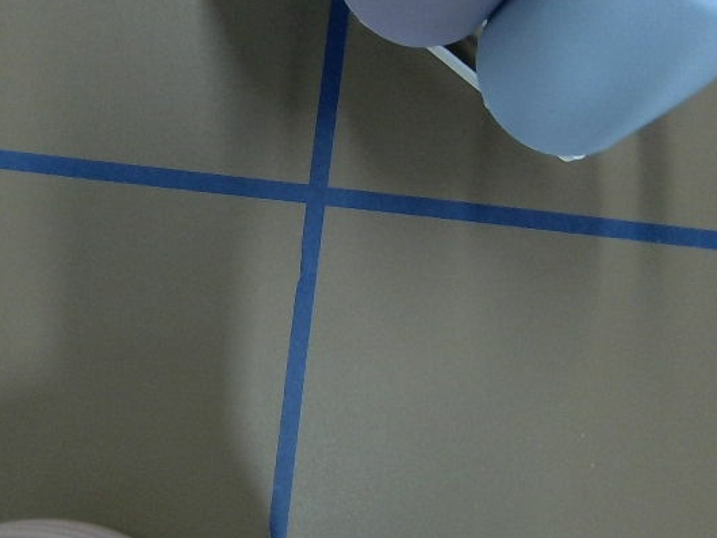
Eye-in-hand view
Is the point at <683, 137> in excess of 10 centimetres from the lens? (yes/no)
yes
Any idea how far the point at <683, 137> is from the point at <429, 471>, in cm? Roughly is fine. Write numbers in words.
twenty-two centimetres
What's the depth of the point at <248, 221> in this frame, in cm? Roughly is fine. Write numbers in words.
thirty-three centimetres
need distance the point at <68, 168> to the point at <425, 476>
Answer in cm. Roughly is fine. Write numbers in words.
twenty-five centimetres
